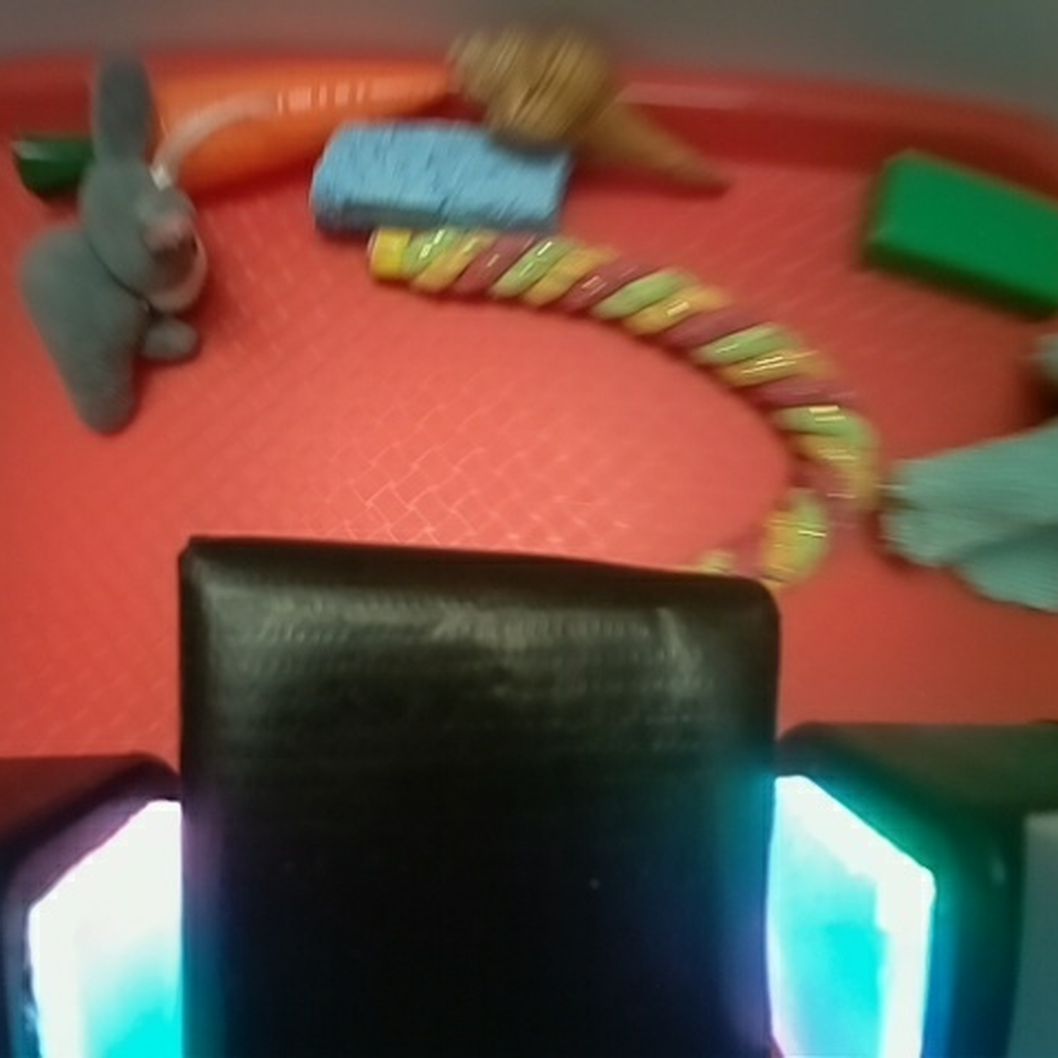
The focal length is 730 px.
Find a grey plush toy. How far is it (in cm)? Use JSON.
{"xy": [106, 285], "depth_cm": 18.7}
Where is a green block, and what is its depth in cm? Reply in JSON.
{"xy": [953, 225], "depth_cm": 19.6}
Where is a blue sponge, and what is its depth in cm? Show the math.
Location: (389, 175)
Edge pixels: (314, 176), (567, 176)
Span in the image = 567 - 314 = 253 px
Real span ≈ 7.2 cm
Distance = focal length · real span / span in the image = 730 · 7.2 / 253 = 20.8 cm
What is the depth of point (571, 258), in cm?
20.8
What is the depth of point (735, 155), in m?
0.212
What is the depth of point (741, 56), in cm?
20.1
